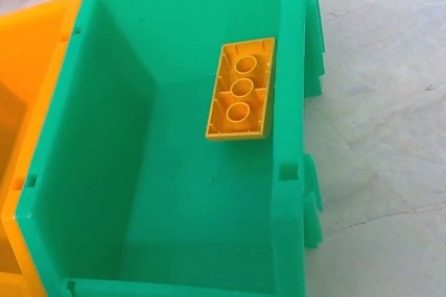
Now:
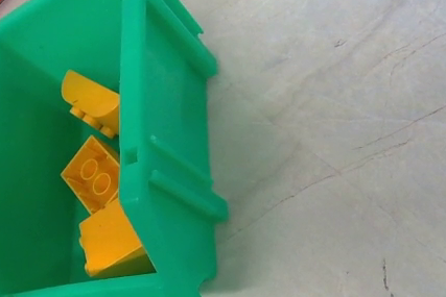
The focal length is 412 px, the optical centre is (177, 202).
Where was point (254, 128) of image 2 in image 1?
[330, 149]
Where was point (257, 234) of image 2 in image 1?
[320, 253]
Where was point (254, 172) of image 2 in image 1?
[325, 191]
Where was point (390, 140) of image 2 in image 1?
out of view
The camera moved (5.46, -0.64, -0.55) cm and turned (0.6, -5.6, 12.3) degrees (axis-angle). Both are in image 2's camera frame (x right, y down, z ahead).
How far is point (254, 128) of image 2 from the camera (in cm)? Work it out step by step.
In image 1: (330, 149)
Lens distortion: small
With the camera's turn undone = (330, 149) rotated by (-0.6, 5.6, -12.3) degrees = (362, 114)
Parallax in x = 362 − 254 = 108 px
Pixels from centre = 362 − 177 = 185 px
Depth = (focal length × move right − pixels from centre × move ahead) / parallax = (412 × 5.46 − 185 × (-0.55)) / 108 = (2249.52 − (-101.75)) / 108 = 2351.27 / 108 = 21.8 cm
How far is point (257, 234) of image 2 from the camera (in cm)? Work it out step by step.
In image 1: (320, 253)
Lens distortion: small
With the camera's turn undone = (320, 253) rotated by (-0.6, 5.6, -12.3) degrees = (375, 222)
Parallax in x = 375 − 257 = 118 px
Pixels from centre = 375 − 177 = 198 px
Depth = (focal length × move right − pixels from centre × move ahead) / parallax = (412 × 5.46 − 198 × (-0.55)) / 118 = (2249.52 − (-108.9)) / 118 = 2358.42 / 118 = 20.0 cm
